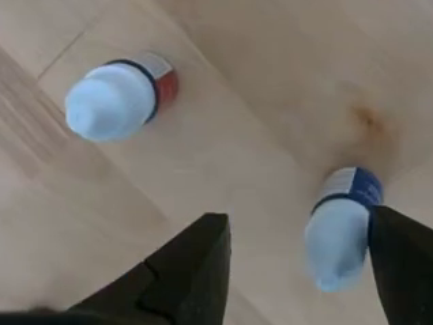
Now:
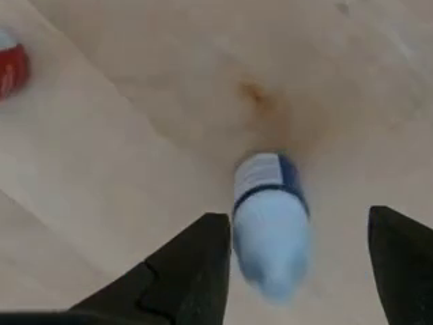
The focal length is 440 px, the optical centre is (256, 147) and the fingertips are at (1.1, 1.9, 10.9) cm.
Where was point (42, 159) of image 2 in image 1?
[178, 165]
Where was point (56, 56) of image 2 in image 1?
[200, 79]
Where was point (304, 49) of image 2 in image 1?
[413, 80]
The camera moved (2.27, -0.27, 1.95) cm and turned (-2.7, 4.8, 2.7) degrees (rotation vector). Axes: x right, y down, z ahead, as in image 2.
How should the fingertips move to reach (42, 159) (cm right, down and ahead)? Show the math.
Same point in image 1: (178, 165)
Lens distortion: small
Without the rotation = (178, 165) rotated by (2.7, -4.8, -2.7) degrees = (140, 149)
Parallax in x = 140 - 42 = 98 px
Pixels from centre = 140 - 256 = -116 px
Depth = (focal length · move right - pixels from centre · move ahead) / parallax = (440 · 2.27 - (-116) · 1.95) / 98 = (998.8 - (-226.2)) / 98 = 1225 / 98 = 12.5 cm
Right of the camera = (x - centre x) · depth / focal length = (42 - 256) · 12.5 / 440 = -6.1 cm
Down from the camera = (y - centre y) · depth / focal length = (159 - 147) · 12.5 / 440 = 0.3 cm
Offset = (right, down, depth) - fingertips = (-6.1, 0.3, 12.5) - (1.1, 1.9, 10.9) = (-7.2, -1.6, 1.6) cm
Between the fingers? no
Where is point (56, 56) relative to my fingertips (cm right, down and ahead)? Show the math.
Same point in image 1: (200, 79)
Lens distortion: small
Without the rotation = (200, 79) rotated by (2.7, -4.8, -2.7) degrees = (158, 60)
Parallax in x = 158 - 56 = 102 px
Pixels from centre = 158 - 256 = -98 px
Depth = (focal length · move right - pixels from centre · move ahead) / parallax = (440 · 2.27 - (-98) · 1.95) / 102 = (998.8 - (-191.1)) / 102 = 1189.9 / 102 = 11.7 cm
Right of the camera = (x - centre x) · depth / focal length = (56 - 256) · 11.7 / 440 = -5.3 cm
Down from the camera = (y - centre y) · depth / focal length = (56 - 147) · 11.7 / 440 = -2.4 cm
Offset = (right, down, depth) - fingertips = (-5.3, -2.4, 11.7) - (1.1, 1.9, 10.9) = (-6.4, -4.3, 0.8) cm
Between the fingers? no
